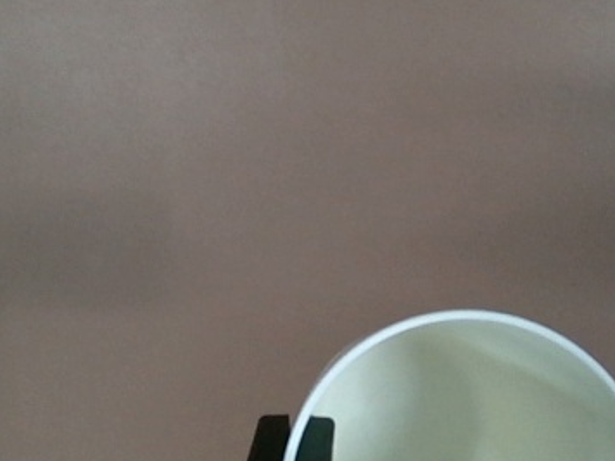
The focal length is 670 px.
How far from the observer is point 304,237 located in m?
0.469

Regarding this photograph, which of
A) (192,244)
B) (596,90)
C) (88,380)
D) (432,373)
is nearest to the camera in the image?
(432,373)

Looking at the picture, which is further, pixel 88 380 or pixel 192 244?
pixel 88 380

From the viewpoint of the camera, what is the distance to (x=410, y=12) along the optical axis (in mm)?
428

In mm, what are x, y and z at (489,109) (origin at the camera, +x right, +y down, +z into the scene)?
(121, -80, 439)

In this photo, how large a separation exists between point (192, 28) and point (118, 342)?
0.758ft

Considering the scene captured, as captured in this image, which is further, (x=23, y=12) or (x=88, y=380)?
(x=88, y=380)

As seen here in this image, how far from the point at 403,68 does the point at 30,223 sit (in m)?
0.281

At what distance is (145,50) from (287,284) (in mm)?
185

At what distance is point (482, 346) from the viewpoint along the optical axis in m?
0.192

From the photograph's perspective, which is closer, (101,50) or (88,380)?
(101,50)

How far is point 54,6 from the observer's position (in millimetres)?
444

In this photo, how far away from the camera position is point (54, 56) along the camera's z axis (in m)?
0.451

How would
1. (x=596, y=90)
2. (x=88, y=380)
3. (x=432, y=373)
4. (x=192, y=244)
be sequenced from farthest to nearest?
1. (x=88, y=380)
2. (x=192, y=244)
3. (x=596, y=90)
4. (x=432, y=373)

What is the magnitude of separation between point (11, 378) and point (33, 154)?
0.172 m

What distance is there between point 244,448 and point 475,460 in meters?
0.336

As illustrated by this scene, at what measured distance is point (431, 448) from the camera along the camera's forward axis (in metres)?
0.209

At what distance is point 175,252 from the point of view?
0.478 meters

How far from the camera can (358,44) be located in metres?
0.435

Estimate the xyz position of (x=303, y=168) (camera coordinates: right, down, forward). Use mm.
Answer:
(-3, -42, 457)

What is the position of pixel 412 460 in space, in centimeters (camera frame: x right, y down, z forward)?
(3.3, 7.2, 21.0)

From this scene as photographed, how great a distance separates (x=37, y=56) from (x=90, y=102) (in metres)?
0.046

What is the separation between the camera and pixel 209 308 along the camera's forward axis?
486mm
